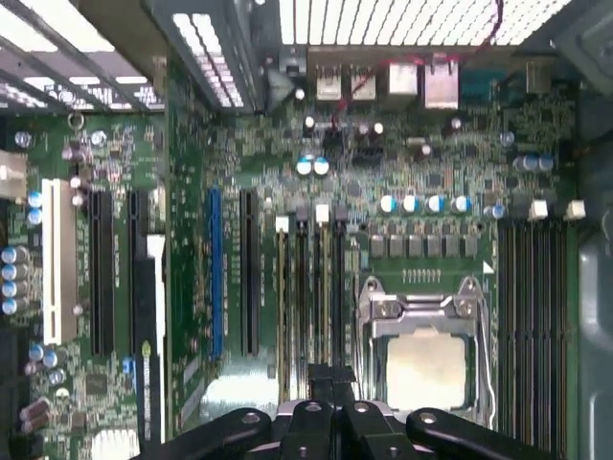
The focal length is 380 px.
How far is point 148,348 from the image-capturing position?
142 mm

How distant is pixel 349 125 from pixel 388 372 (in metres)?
0.138

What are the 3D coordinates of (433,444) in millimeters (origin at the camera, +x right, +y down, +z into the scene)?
(34, 56, 100)

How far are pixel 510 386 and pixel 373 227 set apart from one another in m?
0.119

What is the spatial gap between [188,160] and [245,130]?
6.0 cm

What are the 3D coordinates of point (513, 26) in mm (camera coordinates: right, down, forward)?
(89, -89, 160)

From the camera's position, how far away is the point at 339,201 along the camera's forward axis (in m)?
0.212

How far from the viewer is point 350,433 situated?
0.357 ft

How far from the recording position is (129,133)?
0.689 feet

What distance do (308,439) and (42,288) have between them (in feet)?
0.614

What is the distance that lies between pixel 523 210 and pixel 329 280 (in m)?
0.108

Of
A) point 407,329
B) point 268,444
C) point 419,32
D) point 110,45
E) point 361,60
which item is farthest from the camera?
point 407,329

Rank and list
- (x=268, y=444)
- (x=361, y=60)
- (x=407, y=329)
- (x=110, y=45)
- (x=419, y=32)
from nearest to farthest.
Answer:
(x=268, y=444), (x=110, y=45), (x=419, y=32), (x=361, y=60), (x=407, y=329)

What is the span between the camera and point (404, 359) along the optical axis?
206mm

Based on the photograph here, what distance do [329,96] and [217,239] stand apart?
0.095 metres

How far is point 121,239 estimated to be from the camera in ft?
0.688

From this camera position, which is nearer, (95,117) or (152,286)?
(152,286)

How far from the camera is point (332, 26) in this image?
159mm

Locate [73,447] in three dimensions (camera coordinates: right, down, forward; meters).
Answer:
(-0.129, 0.118, 0.210)

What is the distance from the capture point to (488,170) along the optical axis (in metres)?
0.214

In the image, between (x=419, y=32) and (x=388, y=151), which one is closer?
(x=419, y=32)

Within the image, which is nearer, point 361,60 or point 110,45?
point 110,45

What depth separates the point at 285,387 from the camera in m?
0.209
